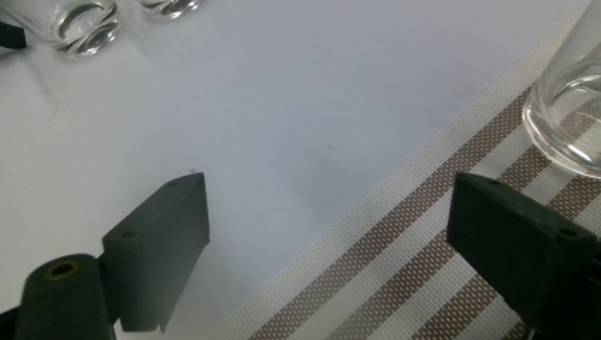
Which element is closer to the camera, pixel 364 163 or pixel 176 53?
pixel 364 163

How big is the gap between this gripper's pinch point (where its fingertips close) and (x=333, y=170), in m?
0.06

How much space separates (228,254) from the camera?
16.5 centimetres

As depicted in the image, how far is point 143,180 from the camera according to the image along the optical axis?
19.4 centimetres

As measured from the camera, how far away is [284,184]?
17.5 cm

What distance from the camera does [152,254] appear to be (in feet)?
0.22

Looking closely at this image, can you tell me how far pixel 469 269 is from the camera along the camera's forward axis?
0.461 ft

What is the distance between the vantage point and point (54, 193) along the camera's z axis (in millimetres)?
204

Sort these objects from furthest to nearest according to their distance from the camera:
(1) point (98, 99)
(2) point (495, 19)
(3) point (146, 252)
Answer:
(1) point (98, 99)
(2) point (495, 19)
(3) point (146, 252)

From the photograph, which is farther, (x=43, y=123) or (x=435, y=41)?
(x=43, y=123)

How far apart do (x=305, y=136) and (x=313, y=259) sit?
0.234 feet

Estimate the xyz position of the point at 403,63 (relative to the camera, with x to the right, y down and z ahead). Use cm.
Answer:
(6.4, -6.7, 19.2)

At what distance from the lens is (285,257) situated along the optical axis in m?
0.16

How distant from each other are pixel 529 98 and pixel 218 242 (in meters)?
0.18

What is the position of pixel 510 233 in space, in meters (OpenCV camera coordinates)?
(0.050, 0.015, 0.072)

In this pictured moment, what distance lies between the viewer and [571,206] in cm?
14.3

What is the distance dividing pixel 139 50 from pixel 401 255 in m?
0.24

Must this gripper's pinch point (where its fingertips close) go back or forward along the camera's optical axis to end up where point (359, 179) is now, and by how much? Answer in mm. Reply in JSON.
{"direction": "forward", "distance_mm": 56}

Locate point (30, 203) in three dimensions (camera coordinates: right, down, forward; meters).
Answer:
(-0.180, 0.023, 0.204)

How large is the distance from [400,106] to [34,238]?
24.0 cm

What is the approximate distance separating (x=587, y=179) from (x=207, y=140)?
204mm

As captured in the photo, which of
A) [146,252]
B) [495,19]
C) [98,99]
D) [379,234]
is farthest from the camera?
[98,99]

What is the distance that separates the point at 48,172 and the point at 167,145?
0.296 feet

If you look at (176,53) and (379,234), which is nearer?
(379,234)

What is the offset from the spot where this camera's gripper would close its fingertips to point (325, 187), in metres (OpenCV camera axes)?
(0.005, 0.003, 0.057)

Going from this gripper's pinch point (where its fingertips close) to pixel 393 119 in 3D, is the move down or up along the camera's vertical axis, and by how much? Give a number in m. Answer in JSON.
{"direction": "up", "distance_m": 0.035}

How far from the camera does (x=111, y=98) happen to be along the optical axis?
22.9 centimetres
